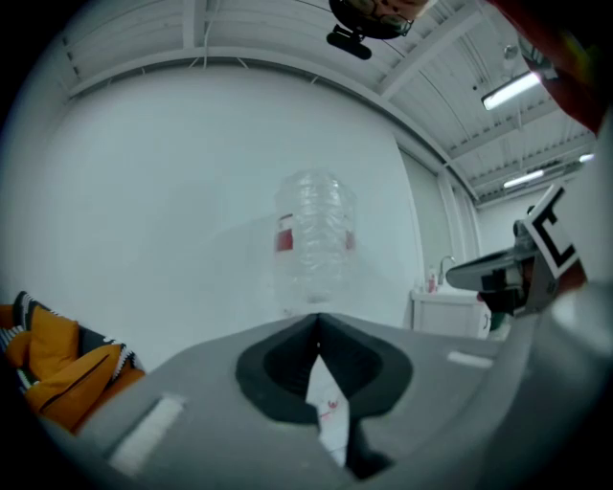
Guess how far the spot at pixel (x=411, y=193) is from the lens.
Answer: 1.289m
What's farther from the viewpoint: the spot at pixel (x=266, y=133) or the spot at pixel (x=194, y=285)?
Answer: the spot at pixel (x=266, y=133)
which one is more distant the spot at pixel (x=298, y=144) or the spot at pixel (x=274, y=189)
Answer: the spot at pixel (x=298, y=144)
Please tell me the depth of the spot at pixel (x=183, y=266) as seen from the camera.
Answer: 0.486m
